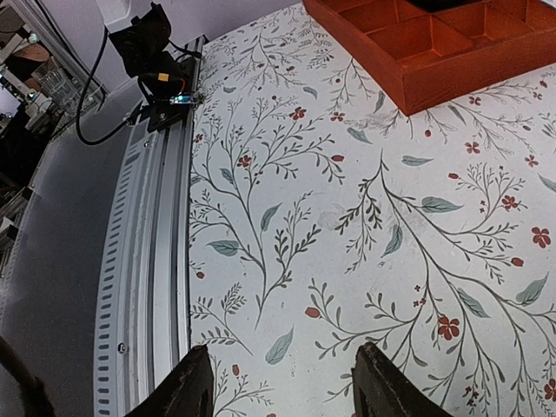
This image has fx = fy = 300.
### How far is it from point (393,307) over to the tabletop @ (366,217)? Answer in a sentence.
The estimated distance from the tabletop @ (366,217) to point (393,307) is 7cm.

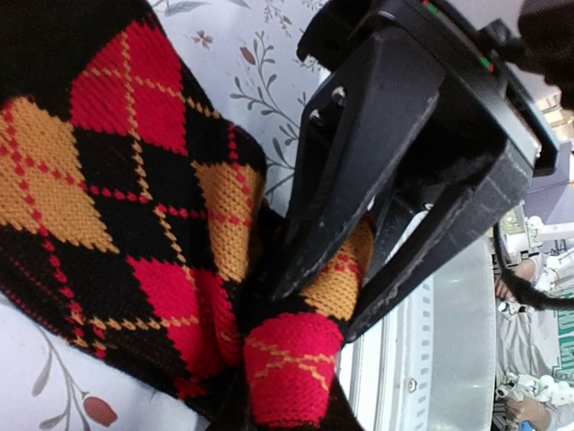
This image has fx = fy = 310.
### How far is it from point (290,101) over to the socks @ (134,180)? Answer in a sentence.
The estimated distance from the socks @ (134,180) to point (290,101) is 10cm.

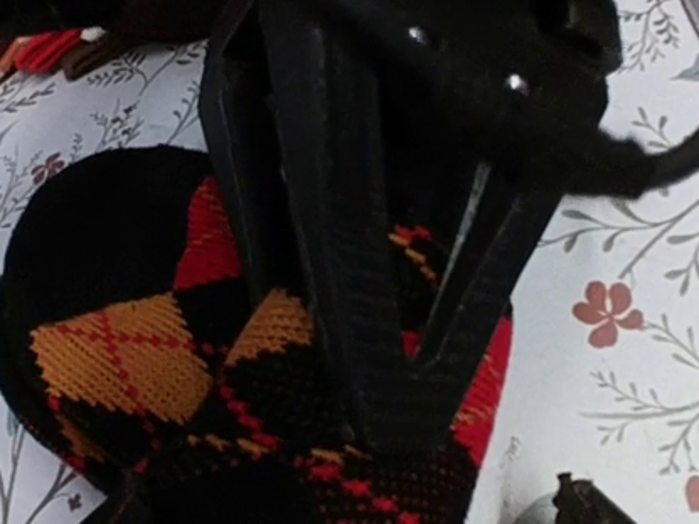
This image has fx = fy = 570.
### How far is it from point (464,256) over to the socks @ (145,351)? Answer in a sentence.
The estimated distance from the socks @ (145,351) to point (464,256) is 6cm.

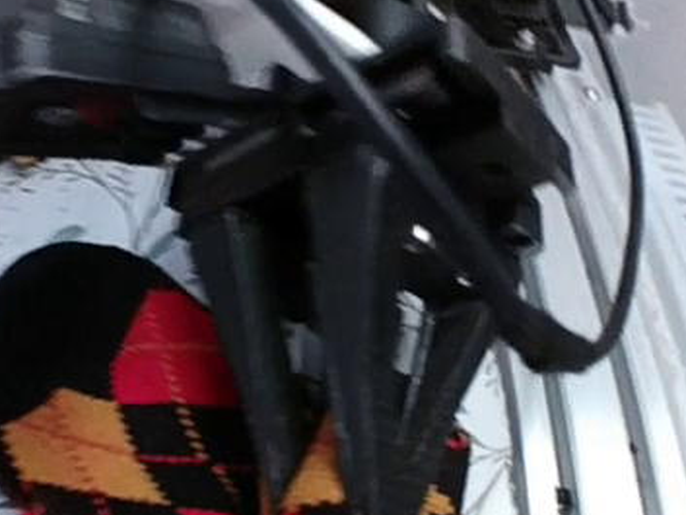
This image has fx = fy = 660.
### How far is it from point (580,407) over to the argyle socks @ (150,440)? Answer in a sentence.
The estimated distance from the argyle socks @ (150,440) to point (580,407) is 14cm.

